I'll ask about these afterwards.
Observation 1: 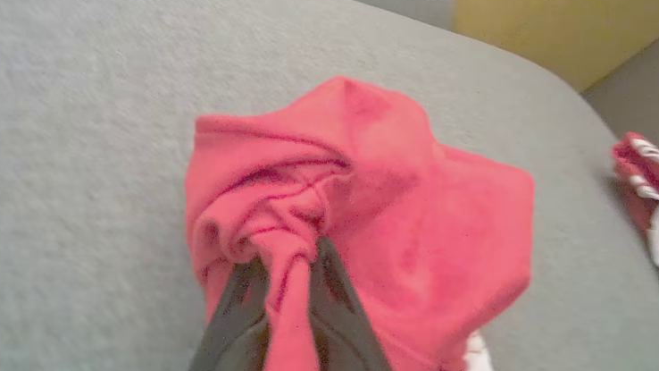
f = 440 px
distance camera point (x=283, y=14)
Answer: 27.3 cm
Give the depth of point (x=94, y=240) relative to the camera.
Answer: 12.9 cm
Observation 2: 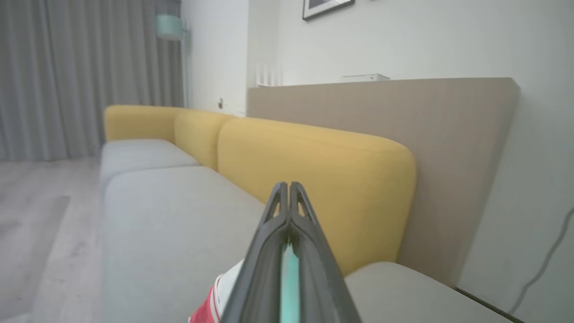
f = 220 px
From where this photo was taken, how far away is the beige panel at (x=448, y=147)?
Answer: 69.5 cm
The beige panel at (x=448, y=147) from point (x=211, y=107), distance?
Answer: 218.7 cm
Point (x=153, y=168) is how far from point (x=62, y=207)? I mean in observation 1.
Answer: 3.5 cm
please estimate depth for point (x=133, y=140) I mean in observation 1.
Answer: 15.7 cm
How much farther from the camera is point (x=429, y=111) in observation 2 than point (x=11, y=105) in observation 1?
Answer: 58.7 cm
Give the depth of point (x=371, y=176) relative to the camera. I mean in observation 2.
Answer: 64.3 cm
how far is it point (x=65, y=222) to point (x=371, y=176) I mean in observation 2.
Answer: 174.7 cm
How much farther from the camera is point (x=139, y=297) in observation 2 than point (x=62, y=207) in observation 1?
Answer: 32.2 cm
